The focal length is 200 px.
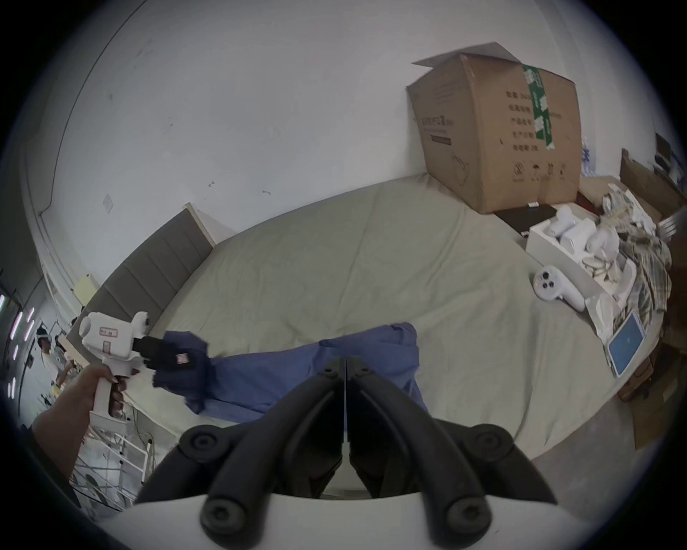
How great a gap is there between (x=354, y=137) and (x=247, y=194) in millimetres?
721

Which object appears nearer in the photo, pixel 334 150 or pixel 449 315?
pixel 449 315

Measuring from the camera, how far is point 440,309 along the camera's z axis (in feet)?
1.132

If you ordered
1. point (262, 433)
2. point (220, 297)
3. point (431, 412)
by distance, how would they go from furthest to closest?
point (220, 297)
point (431, 412)
point (262, 433)

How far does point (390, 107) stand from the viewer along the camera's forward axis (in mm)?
789

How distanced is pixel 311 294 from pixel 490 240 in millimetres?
483

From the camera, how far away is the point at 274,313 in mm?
486

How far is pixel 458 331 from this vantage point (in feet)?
0.985

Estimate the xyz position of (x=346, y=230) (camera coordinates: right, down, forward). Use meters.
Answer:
(0.011, -0.157, 0.702)

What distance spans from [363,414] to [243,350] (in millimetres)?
443

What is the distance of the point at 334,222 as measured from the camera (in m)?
0.799

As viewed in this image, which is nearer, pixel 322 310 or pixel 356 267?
pixel 322 310

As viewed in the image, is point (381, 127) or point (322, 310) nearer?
point (322, 310)

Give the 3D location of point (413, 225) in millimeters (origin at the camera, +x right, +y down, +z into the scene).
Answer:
(218, -156, 593)

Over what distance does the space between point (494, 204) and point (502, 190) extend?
2.11 inches

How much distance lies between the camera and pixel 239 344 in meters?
0.442

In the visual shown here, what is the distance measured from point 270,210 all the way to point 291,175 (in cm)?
26.6

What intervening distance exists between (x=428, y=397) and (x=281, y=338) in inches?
12.33

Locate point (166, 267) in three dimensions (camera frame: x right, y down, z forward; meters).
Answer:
(-1.016, -0.047, 0.877)

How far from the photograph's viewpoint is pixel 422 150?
3.027ft

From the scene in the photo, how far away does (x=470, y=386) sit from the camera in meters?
0.227

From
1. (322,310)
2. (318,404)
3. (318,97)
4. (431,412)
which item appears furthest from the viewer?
(318,97)

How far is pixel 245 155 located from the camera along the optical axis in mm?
955
